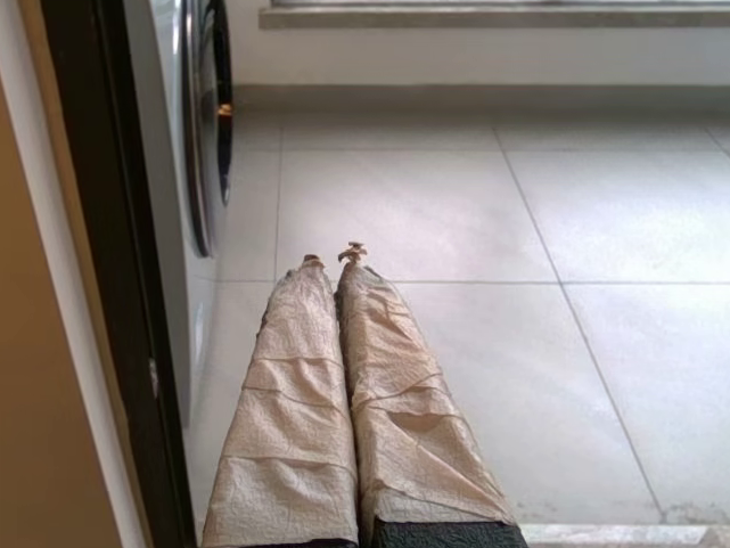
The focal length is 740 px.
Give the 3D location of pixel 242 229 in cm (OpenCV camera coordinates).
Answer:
(-26.4, -9.2, 156.9)

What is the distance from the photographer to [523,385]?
1.30m

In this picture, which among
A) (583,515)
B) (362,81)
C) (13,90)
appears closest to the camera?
(13,90)

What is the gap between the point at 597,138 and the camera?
1913 millimetres

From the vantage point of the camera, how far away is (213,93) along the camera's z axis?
1.12 meters

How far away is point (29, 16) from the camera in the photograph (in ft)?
1.42

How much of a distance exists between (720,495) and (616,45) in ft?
3.92

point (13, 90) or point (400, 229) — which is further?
point (400, 229)

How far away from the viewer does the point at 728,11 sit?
193.3 cm

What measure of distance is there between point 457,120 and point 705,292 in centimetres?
73.1

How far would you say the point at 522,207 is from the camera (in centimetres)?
168.2

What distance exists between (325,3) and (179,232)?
44.28 inches

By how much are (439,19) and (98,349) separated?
57.94 inches

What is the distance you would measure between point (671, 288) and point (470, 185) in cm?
47.4

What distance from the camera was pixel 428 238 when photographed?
1580mm

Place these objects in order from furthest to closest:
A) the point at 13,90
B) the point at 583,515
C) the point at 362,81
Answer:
the point at 362,81
the point at 583,515
the point at 13,90

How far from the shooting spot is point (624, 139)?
1921 millimetres

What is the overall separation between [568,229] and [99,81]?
131.3 centimetres

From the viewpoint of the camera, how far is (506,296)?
4.805 ft

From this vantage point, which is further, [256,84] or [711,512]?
[256,84]

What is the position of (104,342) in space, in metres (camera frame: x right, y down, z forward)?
(-0.216, 0.057, 0.589)

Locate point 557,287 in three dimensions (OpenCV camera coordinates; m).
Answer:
(0.369, 0.031, 1.499)

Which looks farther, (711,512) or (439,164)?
(439,164)
